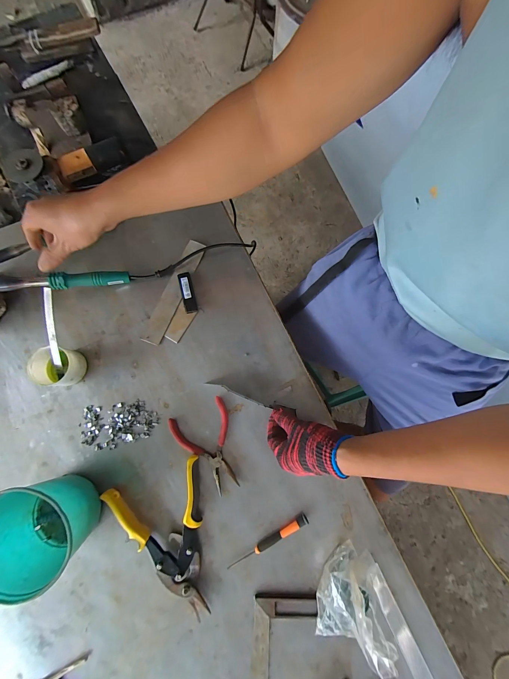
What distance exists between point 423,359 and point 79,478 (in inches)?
23.38

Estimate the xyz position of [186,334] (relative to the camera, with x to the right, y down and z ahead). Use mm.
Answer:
(-127, -9, 499)

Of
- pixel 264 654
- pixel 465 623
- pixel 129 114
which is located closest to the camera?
pixel 264 654

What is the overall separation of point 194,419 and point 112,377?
16.8 cm

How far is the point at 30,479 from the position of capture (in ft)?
1.456

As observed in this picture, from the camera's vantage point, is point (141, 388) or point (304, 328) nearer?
point (141, 388)

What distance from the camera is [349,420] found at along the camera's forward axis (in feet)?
3.997

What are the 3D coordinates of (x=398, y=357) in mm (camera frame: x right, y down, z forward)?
(243, 30, 450)

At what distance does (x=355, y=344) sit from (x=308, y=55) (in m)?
0.398

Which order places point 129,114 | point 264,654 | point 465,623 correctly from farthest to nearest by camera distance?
point 465,623, point 129,114, point 264,654

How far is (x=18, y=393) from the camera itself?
471 millimetres

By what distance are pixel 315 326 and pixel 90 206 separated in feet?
1.359

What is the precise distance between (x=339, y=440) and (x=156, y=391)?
31.9 cm

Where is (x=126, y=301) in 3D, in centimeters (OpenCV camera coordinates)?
(-24.4, -7.3, 51.1)

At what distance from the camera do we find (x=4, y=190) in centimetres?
122.9

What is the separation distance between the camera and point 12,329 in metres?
0.496

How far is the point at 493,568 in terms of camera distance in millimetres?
1098

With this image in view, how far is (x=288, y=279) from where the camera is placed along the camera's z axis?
134.8cm

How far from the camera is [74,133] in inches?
29.44

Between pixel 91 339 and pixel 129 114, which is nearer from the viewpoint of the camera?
pixel 91 339

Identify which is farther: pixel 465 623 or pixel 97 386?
pixel 465 623

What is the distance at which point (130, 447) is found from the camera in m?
0.459

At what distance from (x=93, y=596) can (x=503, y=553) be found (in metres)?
1.542
